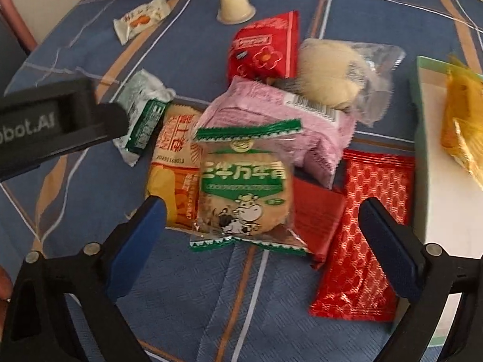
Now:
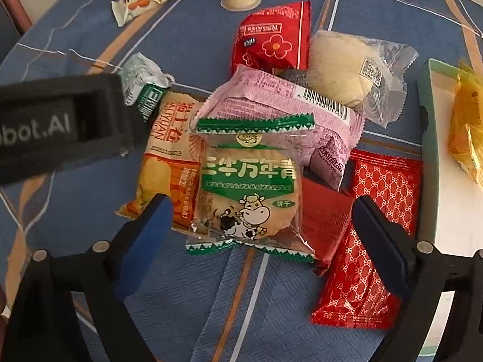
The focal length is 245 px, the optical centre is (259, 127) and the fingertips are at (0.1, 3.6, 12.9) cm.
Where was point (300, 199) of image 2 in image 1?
[291, 197]
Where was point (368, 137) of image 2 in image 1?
[360, 137]
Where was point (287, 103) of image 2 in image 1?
[277, 109]
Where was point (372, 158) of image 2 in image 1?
[363, 157]
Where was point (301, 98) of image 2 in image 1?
[290, 104]
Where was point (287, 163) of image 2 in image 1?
[277, 165]
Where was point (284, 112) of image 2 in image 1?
[275, 118]
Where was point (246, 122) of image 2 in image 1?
[239, 129]
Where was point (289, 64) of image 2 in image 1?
[278, 74]
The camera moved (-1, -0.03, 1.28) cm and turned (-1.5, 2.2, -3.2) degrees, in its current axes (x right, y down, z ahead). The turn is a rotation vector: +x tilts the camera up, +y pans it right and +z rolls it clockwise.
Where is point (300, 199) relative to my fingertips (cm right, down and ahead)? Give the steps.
In image 1: (291, 197)
Lens distortion: small
Without the rotation = (291, 197) rotated by (1.5, -2.2, 3.2) degrees = (278, 191)
Parallax in x = 278 - 300 = -22 px
Pixels from centre = 278 - 259 = 19 px
Depth = (focal length * move right - pixels from centre * move ahead) / parallax = (245 * (-1) - 19 * 1.28) / (-22) = (-245 - 24.32) / (-22) = -269.32 / (-22) = 12.2 cm
Right of the camera = (x - centre x) * depth / focal length = (300 - 259) * 12.2 / 245 = 2.0 cm
Down from the camera = (y - centre y) * depth / focal length = (199 - 127) * 12.2 / 245 = 3.6 cm
From the fingertips = (right, down, depth) - fingertips = (2.0, 3.6, 12.2) - (0.1, 3.6, 12.9) = (1.9, 0.0, -0.7) cm
Between the fingers? yes
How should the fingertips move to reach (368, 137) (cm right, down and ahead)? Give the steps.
In image 1: (360, 137)
Lens distortion: too large to triangulate
Estimated depth: about 17.2 cm
Right of the camera: about 8.2 cm
Down from the camera: about 0.8 cm
From the fingertips = (right, down, depth) - fingertips = (8.2, 0.8, 17.2) - (0.1, 3.6, 12.9) = (8.1, -2.8, 4.3) cm
Between the fingers? no
